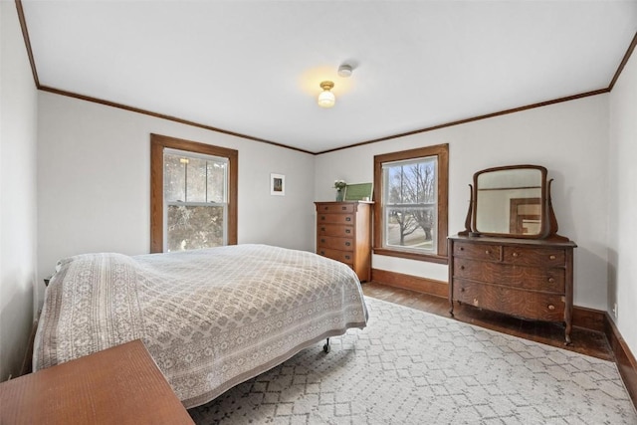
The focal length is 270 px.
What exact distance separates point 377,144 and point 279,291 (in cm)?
340

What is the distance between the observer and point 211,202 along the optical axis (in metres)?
3.90

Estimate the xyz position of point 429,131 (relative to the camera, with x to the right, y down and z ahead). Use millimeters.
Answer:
(1598, -1161, 3842)

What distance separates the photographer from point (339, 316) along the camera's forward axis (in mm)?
2127

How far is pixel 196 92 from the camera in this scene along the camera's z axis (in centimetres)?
269

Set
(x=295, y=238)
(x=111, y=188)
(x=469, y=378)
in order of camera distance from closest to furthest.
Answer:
(x=469, y=378)
(x=111, y=188)
(x=295, y=238)

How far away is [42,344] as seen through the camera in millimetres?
1012

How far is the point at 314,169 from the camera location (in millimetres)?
5430

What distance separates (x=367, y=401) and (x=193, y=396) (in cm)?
106

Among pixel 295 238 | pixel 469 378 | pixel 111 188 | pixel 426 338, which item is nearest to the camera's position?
pixel 469 378

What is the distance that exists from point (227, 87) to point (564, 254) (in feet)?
11.5

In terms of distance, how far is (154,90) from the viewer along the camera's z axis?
265 cm

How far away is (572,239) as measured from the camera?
2805 millimetres

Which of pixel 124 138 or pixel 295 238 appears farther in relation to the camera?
pixel 295 238

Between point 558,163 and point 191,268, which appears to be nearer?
point 191,268

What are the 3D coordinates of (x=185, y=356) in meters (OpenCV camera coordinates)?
(-0.63, 0.69, 1.27)

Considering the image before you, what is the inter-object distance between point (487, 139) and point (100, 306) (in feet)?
13.1

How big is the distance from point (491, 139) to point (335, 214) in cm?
237

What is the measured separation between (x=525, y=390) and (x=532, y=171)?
2.29 meters

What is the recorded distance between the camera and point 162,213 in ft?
11.1

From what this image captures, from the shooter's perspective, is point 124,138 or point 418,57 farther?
point 124,138

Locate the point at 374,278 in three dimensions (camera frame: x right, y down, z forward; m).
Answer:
(0.94, 1.10, 4.48)

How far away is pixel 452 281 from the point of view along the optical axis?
3.06m
